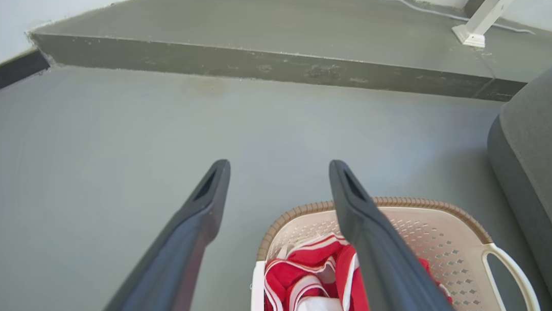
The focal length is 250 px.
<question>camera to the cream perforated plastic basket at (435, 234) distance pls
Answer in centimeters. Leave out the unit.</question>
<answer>33</answer>
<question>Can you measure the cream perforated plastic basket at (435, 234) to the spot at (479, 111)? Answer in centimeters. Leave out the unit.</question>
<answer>47</answer>
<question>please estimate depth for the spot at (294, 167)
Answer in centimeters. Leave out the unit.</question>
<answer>46</answer>
